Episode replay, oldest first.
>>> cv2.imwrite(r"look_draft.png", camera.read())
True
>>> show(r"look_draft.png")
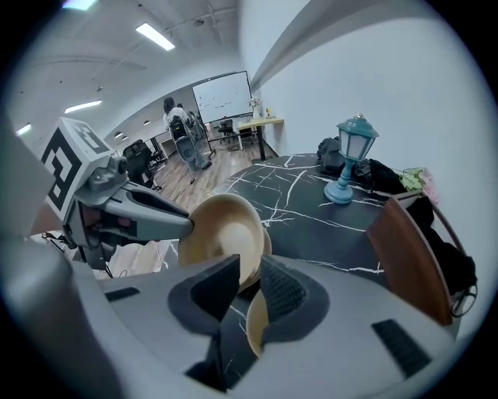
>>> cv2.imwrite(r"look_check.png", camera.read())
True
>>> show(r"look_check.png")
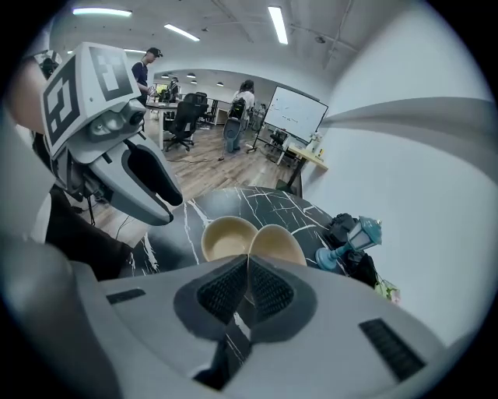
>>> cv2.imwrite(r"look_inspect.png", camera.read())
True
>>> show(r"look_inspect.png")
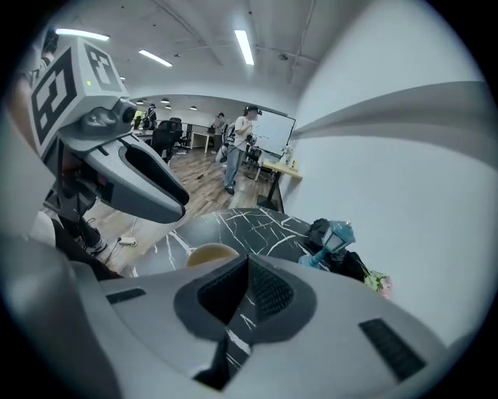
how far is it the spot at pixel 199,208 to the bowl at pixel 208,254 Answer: 1366 mm
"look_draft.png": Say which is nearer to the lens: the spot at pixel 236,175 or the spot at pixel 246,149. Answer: the spot at pixel 236,175
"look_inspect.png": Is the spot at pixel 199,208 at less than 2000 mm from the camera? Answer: yes
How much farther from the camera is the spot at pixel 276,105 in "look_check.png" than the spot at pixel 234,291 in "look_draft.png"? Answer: 2032 mm
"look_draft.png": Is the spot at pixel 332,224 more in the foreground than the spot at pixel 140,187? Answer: no
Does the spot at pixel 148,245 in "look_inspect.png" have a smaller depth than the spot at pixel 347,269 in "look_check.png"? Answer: no
